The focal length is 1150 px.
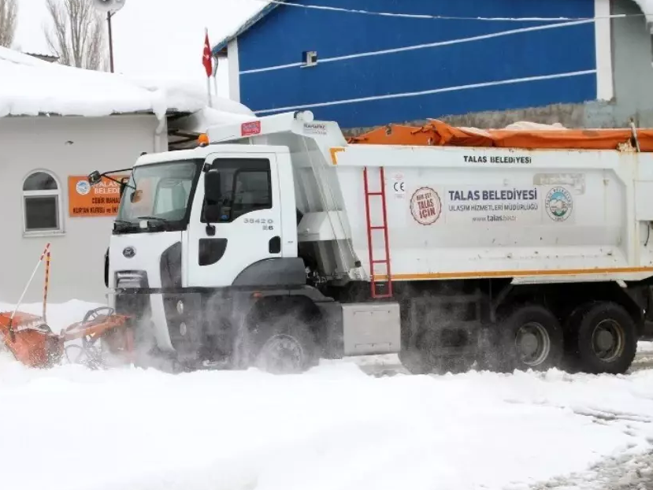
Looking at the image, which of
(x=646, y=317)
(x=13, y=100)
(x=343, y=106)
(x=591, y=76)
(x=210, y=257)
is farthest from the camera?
(x=343, y=106)

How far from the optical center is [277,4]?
1202 inches

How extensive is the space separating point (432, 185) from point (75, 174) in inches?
305

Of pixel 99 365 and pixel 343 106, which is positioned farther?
pixel 343 106

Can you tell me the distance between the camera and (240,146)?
12238mm

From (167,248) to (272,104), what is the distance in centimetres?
1968

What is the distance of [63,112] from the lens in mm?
17761

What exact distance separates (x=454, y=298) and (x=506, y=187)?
144 cm

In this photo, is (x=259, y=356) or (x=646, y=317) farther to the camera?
(x=646, y=317)

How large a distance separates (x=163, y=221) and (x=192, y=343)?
131 centimetres

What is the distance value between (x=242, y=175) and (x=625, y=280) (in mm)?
5131

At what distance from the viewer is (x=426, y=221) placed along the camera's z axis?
42.5ft

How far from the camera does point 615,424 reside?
990cm

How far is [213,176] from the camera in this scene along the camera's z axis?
11.9 metres

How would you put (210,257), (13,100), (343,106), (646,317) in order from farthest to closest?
(343,106) > (13,100) > (646,317) > (210,257)

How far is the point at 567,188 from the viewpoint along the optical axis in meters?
13.9

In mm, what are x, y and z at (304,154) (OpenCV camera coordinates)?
(-242, -987, 12622)

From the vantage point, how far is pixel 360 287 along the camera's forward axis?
12643 mm

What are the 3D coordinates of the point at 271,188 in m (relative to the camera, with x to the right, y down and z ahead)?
(-0.59, -0.60, 12.24)

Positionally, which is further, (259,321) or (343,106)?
(343,106)

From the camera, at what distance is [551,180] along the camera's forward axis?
13.8 m

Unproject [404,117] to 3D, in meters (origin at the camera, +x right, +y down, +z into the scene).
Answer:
(1.86, -3.04, 27.57)

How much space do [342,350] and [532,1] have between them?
14.4 meters
